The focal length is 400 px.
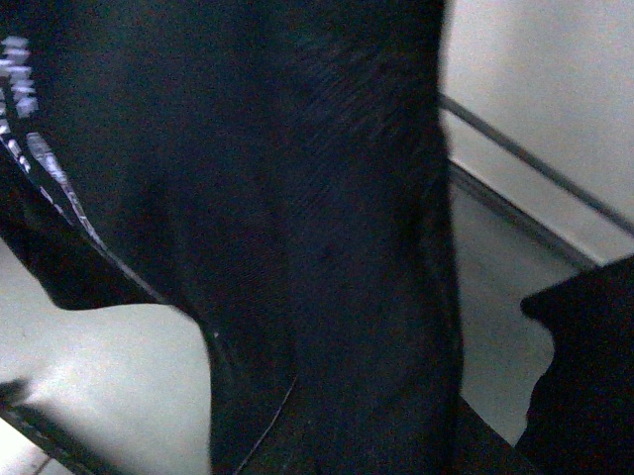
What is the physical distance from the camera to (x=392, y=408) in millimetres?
63

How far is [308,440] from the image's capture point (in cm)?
6.1

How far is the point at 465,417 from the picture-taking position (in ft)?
0.206

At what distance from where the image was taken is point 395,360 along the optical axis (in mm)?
64

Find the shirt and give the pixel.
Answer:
(298, 248)

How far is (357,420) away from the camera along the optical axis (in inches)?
2.50

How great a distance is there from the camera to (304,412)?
64mm
